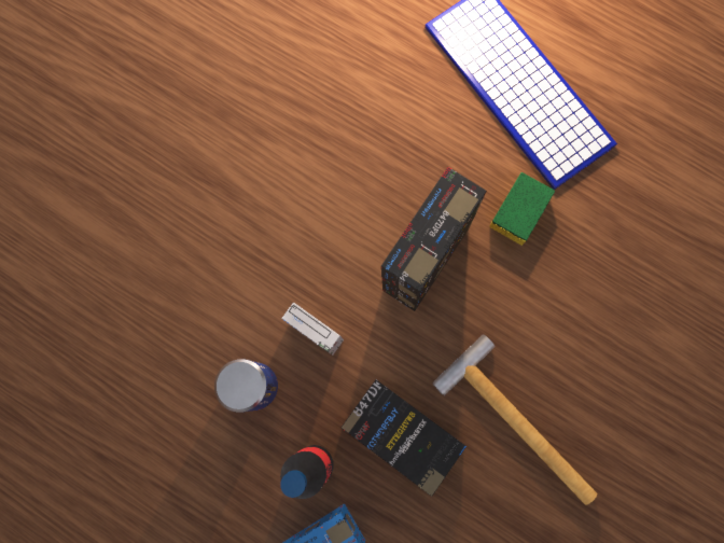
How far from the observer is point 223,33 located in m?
1.190

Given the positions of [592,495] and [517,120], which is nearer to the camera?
[592,495]

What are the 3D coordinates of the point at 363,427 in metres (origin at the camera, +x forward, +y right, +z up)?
(1.023, 0.003, -0.233)

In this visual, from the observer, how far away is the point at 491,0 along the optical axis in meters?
1.162

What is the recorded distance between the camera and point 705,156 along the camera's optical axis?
111.5cm

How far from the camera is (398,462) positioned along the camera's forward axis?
101.2cm

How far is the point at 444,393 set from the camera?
104.6 cm

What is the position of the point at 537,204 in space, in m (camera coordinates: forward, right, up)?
(1.075, 0.277, 0.106)

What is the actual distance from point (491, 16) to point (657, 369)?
641 millimetres

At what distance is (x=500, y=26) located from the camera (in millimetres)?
1153

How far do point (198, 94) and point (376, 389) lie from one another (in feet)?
1.906

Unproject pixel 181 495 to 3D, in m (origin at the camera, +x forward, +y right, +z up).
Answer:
(1.056, -0.275, -0.342)

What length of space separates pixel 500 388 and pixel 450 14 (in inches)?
24.81

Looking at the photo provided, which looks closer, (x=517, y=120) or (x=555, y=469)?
(x=555, y=469)

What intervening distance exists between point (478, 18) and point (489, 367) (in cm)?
58.8

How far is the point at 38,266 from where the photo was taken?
1.130m

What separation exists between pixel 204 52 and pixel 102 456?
684 mm

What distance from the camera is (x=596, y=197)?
3.645 ft

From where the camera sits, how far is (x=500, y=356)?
107.2 centimetres

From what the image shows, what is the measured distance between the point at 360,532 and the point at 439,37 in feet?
2.657
